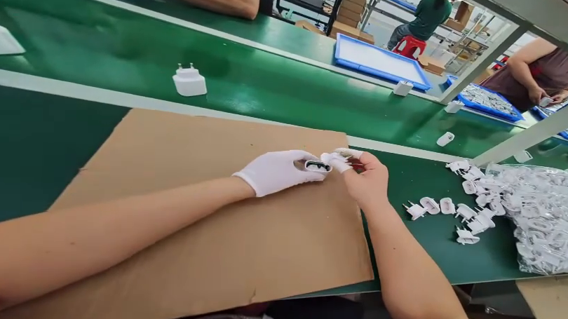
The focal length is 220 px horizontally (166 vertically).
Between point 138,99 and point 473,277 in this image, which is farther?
point 138,99

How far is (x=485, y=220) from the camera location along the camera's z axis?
0.361 m

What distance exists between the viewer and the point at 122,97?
53.8 cm

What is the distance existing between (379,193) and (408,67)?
95.6 cm

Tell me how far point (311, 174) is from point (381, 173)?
0.121 meters

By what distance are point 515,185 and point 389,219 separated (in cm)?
47.3

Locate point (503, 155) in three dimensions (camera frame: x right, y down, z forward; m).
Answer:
(0.585, -0.012, 0.433)

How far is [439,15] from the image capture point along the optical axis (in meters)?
2.012

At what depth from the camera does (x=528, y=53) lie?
726 mm

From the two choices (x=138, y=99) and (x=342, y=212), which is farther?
(x=138, y=99)

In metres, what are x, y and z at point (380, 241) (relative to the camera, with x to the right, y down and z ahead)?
(0.132, 0.159, 0.296)

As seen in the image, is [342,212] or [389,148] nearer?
[342,212]

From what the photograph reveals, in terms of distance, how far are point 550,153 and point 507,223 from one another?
5.506ft

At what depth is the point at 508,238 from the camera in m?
0.349

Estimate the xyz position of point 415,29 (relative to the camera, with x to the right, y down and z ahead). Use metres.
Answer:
(1.568, -2.224, 2.310)

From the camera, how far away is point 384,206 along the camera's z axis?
299 millimetres

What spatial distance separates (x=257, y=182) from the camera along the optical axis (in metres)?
0.353

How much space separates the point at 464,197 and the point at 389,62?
2.841ft

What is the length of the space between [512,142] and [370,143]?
39.5 cm

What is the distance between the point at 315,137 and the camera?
48.1 cm

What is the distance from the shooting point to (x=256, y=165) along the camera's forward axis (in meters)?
0.379
